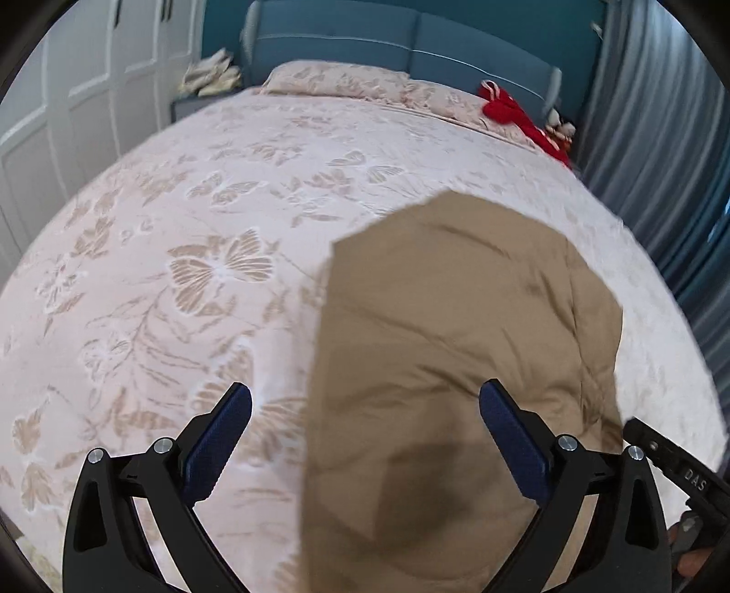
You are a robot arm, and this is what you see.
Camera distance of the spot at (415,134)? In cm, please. About 73 cm from the camera.
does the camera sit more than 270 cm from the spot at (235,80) No.
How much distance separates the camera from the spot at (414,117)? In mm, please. 914 mm.
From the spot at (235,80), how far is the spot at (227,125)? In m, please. ~0.99 m
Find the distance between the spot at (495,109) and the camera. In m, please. Close to 1.01 m.
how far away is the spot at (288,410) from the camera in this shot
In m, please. It's about 0.20 m away.
